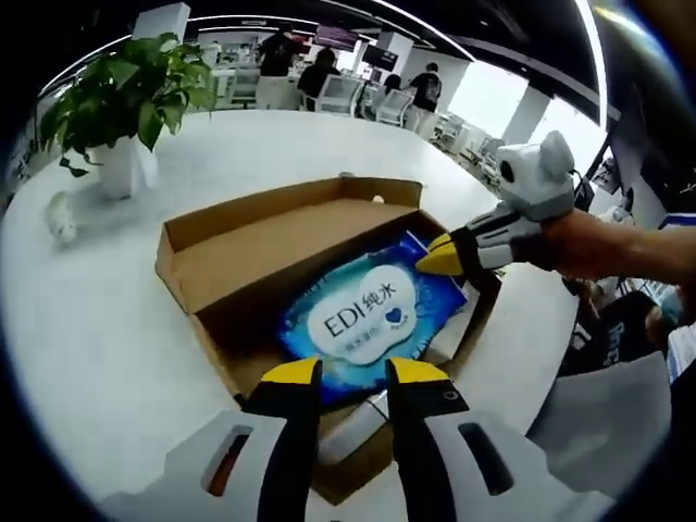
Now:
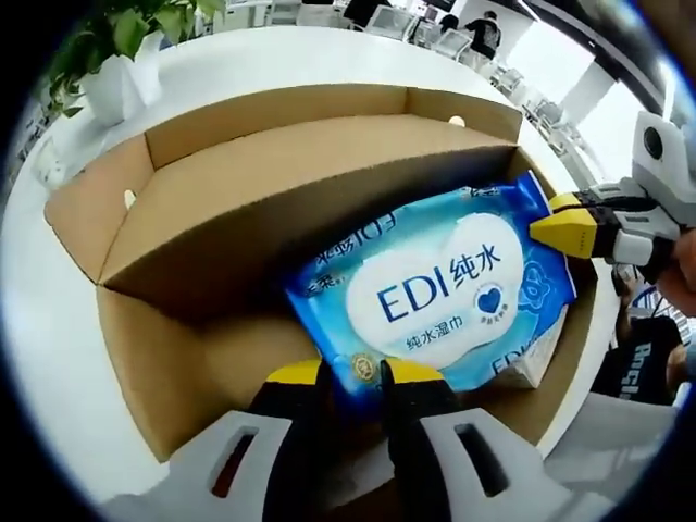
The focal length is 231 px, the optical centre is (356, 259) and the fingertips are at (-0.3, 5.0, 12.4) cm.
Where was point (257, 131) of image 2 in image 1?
[242, 225]
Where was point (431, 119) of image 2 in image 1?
[360, 199]
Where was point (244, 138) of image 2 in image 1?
[234, 231]
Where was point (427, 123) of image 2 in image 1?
[357, 204]
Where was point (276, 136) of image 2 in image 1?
[256, 229]
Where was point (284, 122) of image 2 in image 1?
[260, 217]
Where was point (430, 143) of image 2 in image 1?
[355, 225]
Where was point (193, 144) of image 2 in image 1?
[200, 235]
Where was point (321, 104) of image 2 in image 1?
[284, 202]
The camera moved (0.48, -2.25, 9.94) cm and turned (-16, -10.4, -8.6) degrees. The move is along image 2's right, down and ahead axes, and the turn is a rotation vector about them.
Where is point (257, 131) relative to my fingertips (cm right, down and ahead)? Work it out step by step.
Match in image 1: (242, 225)
Lens distortion: too large to triangulate
Estimated depth: about 17.2 cm
Right of the camera: about -9.0 cm
Down from the camera: about -11.6 cm
Offset = (right, down, depth) - fingertips = (-9.0, -11.6, 17.2) - (-0.3, 5.0, 12.4) = (-8.7, -16.6, 4.8) cm
Would closing now pinch that exact spot? no
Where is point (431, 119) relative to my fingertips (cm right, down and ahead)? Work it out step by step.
Match in image 1: (360, 199)
Lens distortion: too large to triangulate
Estimated depth: about 22.2 cm
Right of the camera: about 8.7 cm
Down from the camera: about -16.3 cm
Offset = (right, down, depth) - fingertips = (8.7, -16.3, 22.2) - (-0.3, 5.0, 12.4) = (9.0, -21.3, 9.8) cm
Would closing now pinch that exact spot? no
